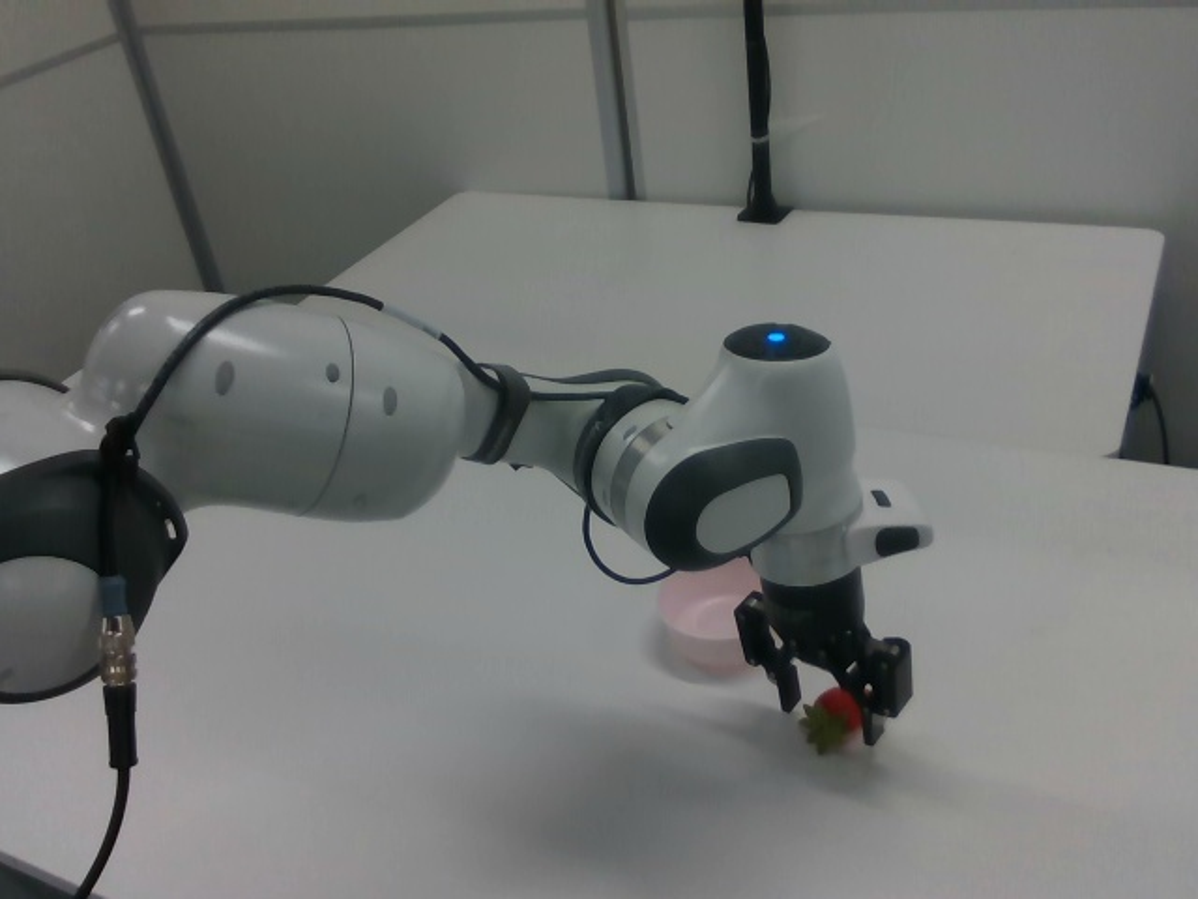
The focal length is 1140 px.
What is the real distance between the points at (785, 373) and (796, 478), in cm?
7.0
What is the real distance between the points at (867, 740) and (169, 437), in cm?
59.0
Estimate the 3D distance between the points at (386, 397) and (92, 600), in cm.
16.8
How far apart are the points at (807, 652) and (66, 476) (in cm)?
56.7
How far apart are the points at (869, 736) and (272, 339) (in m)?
0.566
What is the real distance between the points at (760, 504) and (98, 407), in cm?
38.7
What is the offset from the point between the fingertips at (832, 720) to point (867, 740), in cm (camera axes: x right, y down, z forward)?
2.1, 0.8, -3.5
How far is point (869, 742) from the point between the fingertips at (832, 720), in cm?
4.2
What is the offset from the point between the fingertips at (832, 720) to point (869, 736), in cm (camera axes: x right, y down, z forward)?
2.1, 0.4, -3.9
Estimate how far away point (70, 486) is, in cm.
48.8
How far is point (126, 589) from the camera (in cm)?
49.9
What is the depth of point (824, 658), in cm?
85.3
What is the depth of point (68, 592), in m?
0.477
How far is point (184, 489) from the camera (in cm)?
54.7
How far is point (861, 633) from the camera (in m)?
0.848
